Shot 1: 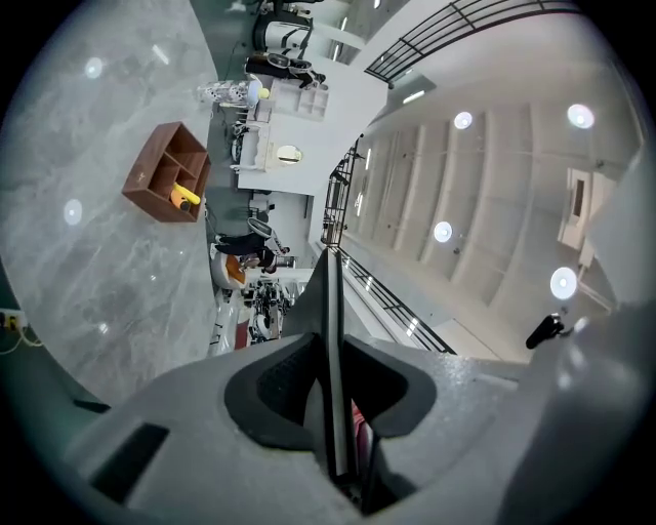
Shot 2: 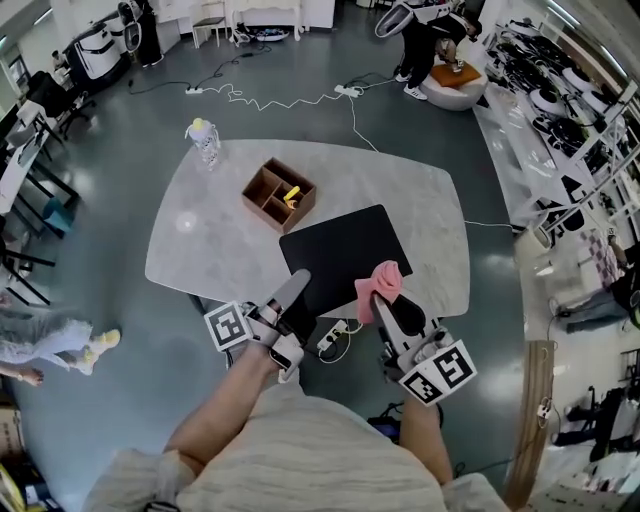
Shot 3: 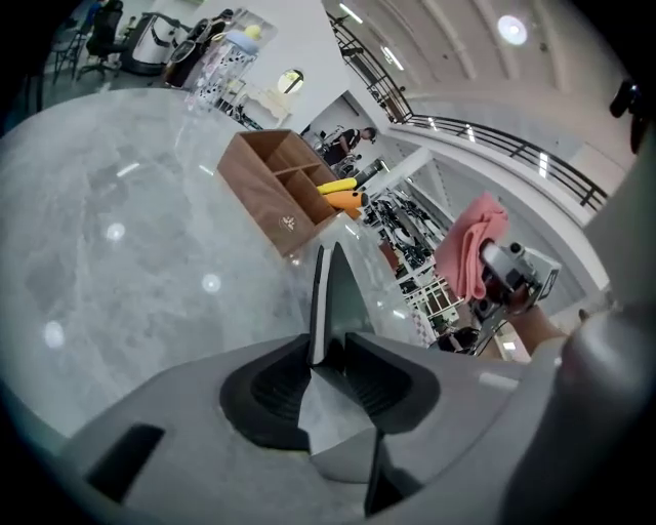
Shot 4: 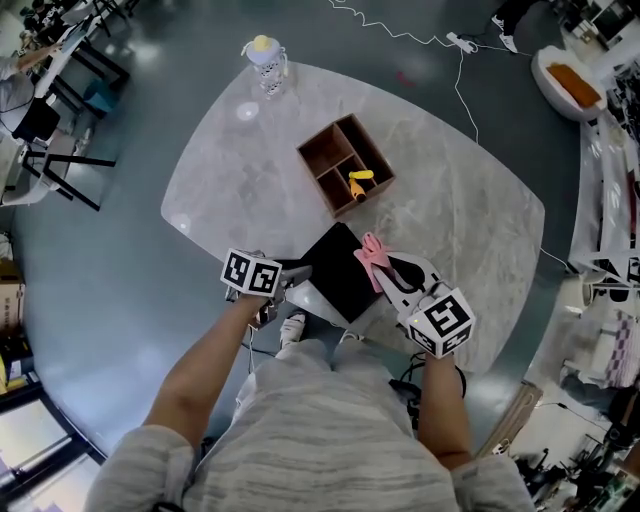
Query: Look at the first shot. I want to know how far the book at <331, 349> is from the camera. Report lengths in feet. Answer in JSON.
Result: {"answer_ft": 0.3}
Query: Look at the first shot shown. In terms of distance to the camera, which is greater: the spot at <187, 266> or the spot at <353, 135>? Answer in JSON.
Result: {"answer": "spot at <353, 135>"}
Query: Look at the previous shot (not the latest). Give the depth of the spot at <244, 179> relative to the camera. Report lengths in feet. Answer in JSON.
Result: {"answer_ft": 0.6}
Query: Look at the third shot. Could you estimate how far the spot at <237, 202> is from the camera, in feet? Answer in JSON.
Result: {"answer_ft": 0.7}
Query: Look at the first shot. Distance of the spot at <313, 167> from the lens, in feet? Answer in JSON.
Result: {"answer_ft": 11.6}
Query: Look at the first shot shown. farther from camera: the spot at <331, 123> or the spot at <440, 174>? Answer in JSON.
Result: {"answer": "spot at <440, 174>"}
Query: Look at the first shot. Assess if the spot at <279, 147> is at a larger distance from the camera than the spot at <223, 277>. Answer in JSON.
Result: {"answer": true}
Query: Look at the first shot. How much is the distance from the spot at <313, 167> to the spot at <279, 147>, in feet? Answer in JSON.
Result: {"answer_ft": 3.1}
